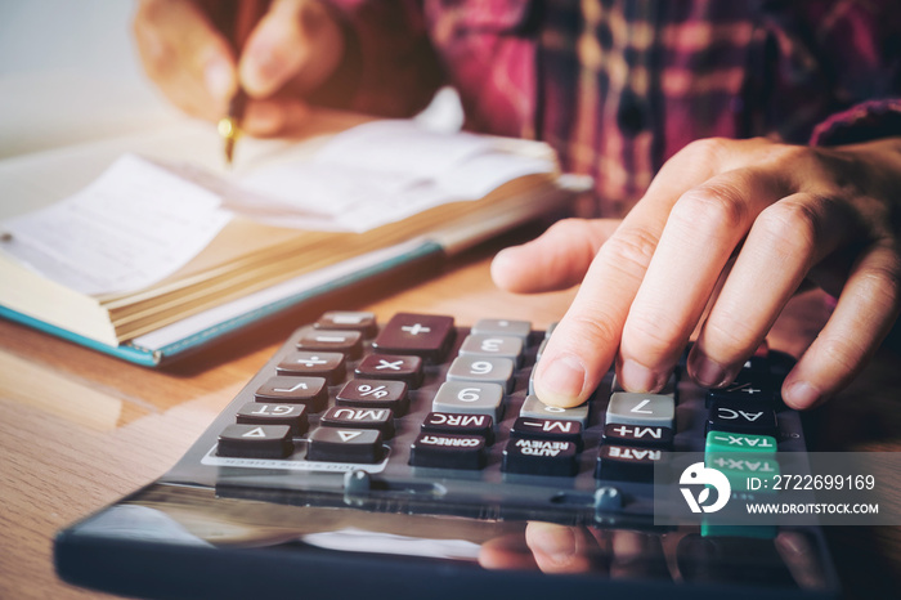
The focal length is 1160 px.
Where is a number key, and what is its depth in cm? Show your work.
Location: (470, 398)
Edge pixels: (435, 395), (502, 401)
Size in the image = √((502 − 435)² + (401 − 395)²) = 67 px
Real size ≈ 1.4 cm
Distance = focal length × real size ÷ size in the image = 1160 × 1.4 ÷ 67 = 24.2 cm
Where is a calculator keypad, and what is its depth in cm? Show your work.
Location: (473, 410)
Edge pixels: (241, 404), (787, 435)
Size in the image = √((787 − 241)² + (435 − 404)²) = 547 px
Real size ≈ 10.9 cm
Distance = focal length × real size ÷ size in the image = 1160 × 10.9 ÷ 547 = 23.1 cm
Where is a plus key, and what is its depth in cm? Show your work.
Location: (416, 336)
Edge pixels: (376, 337), (452, 335)
Size in the image = √((452 − 376)² + (337 − 335)²) = 76 px
Real size ≈ 1.8 cm
Distance = focal length × real size ÷ size in the image = 1160 × 1.8 ÷ 76 = 27.5 cm
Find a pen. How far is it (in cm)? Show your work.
Location: (232, 124)
Edge pixels: (225, 161), (240, 89)
Size in the image = √((240 − 225)² + (161 − 89)²) = 74 px
Real size ≈ 2.6 cm
Distance = focal length × real size ÷ size in the image = 1160 × 2.6 ÷ 74 = 40.8 cm
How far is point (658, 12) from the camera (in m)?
0.444
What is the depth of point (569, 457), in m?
0.213
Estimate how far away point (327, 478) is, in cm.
21.7
